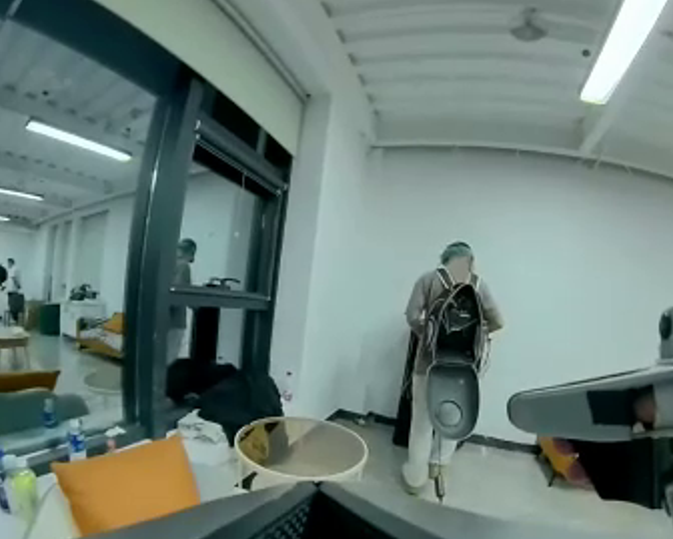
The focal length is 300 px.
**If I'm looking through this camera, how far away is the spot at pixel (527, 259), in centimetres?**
244.9 centimetres

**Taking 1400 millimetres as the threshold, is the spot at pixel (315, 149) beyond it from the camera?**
yep

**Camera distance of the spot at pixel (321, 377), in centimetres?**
213.2 centimetres

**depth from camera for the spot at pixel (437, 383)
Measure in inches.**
59.8 inches

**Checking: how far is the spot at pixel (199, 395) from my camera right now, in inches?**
60.4 inches

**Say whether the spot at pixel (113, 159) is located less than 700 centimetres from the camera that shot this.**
yep

